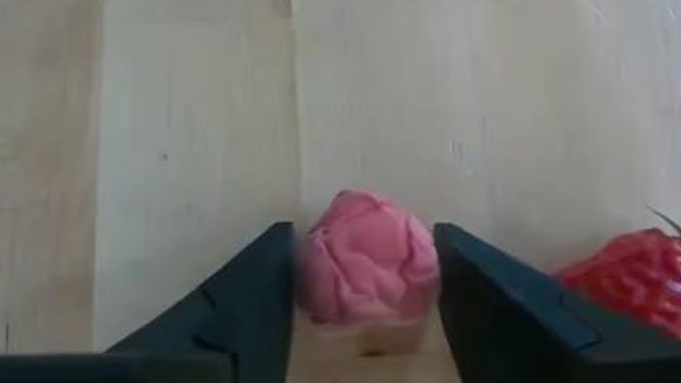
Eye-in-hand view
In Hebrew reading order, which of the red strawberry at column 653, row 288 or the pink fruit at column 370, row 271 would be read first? The red strawberry.
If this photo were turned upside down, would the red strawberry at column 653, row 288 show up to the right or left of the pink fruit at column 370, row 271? Left.
